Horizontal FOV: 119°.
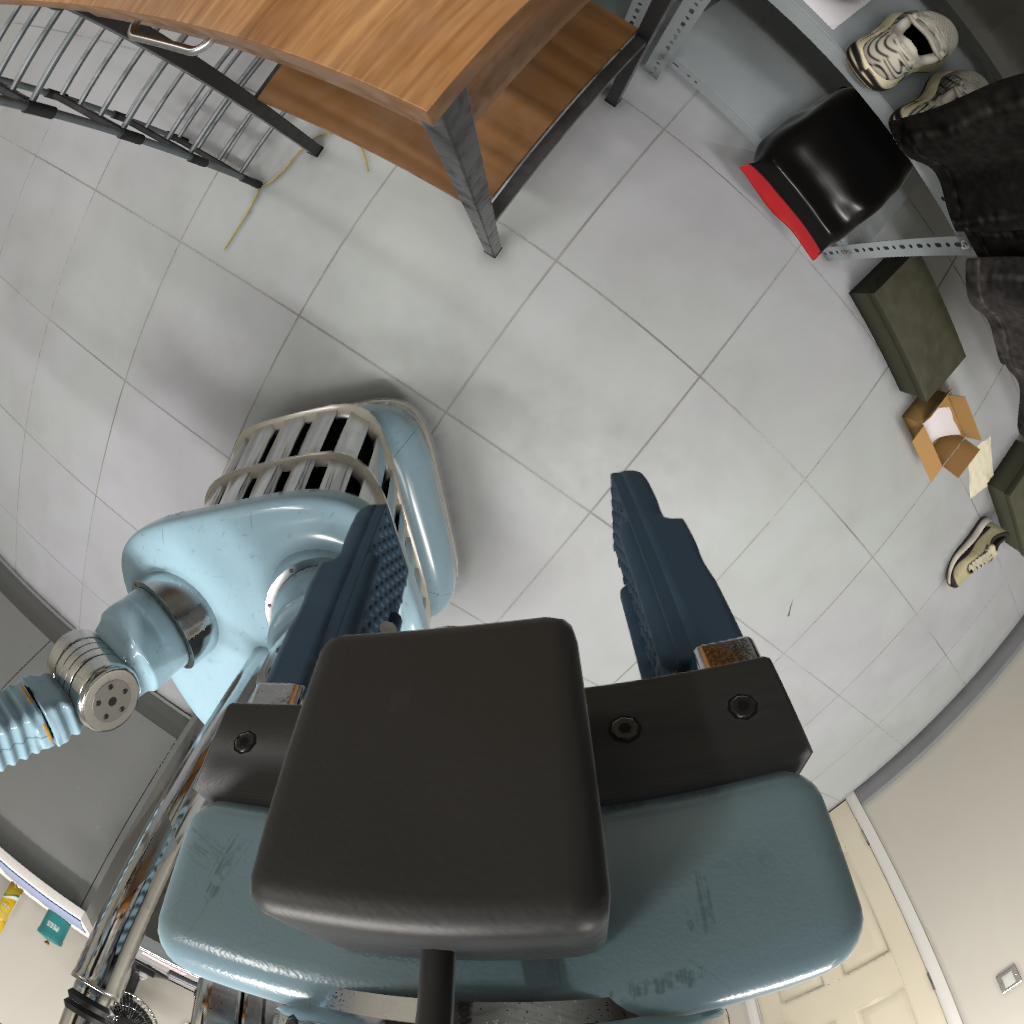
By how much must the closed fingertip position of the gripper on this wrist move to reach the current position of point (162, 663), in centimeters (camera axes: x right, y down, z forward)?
(-48.8, 20.9, 39.3)

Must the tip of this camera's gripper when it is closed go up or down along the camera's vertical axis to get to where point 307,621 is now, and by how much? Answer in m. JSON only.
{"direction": "down", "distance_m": 0.022}

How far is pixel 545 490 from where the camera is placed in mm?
1117

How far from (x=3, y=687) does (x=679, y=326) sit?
7.323 feet

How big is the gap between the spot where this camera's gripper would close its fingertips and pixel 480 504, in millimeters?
976

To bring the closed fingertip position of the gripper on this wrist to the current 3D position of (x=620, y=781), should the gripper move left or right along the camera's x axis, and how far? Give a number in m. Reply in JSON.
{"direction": "right", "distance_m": 0.017}

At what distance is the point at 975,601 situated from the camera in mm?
1269

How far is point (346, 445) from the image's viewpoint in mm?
805

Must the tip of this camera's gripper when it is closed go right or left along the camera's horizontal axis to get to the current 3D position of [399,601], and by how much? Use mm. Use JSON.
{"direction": "left", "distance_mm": 32}

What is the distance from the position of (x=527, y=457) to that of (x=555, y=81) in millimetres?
757

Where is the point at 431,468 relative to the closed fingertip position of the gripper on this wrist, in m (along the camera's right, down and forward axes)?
(-0.162, -0.093, 0.840)

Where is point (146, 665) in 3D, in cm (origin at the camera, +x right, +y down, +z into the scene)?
(-50.3, 21.1, 52.8)

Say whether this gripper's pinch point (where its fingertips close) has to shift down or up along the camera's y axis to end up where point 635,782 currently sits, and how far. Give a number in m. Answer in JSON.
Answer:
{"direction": "down", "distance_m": 0.031}

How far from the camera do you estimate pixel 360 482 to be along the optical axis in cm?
78.6

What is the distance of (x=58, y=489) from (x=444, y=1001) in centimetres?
181.9

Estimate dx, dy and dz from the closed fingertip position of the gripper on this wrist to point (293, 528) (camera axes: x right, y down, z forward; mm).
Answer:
(-273, 17, 424)

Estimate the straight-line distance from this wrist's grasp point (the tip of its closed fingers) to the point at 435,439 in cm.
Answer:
94.3

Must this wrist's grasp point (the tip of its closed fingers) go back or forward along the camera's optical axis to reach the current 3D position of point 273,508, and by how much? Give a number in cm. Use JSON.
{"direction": "forward", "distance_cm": 42.1}

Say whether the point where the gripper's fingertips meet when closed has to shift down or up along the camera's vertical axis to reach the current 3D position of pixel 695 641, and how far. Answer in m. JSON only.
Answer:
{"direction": "down", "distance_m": 0.020}

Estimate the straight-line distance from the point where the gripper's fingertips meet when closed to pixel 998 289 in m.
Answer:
0.70
